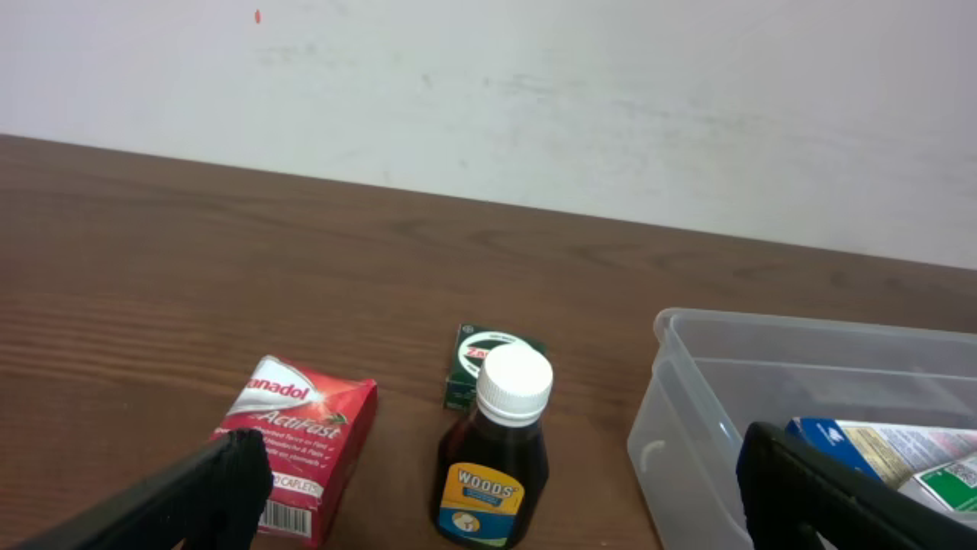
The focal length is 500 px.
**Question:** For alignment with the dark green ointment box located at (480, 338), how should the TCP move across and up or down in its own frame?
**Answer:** Left: 0.9 cm; down: 11.8 cm.

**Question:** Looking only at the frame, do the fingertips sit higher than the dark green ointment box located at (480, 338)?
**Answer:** No.

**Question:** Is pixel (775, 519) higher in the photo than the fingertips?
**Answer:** No.

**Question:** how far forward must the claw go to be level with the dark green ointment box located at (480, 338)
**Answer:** 22.0 cm.

